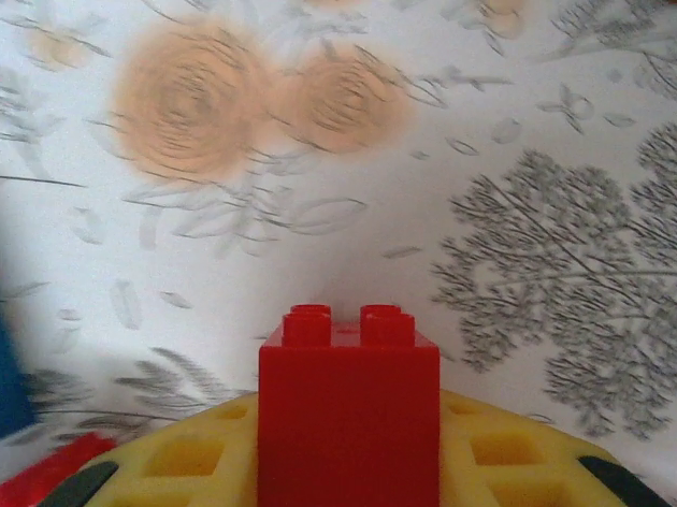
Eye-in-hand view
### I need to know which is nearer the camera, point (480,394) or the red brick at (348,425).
red brick at (348,425)

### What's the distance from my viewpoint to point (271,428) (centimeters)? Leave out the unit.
7.1

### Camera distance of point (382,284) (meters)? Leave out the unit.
0.110

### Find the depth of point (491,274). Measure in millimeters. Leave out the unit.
108

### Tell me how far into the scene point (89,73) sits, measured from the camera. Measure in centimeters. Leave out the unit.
11.8

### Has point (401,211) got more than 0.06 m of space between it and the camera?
yep

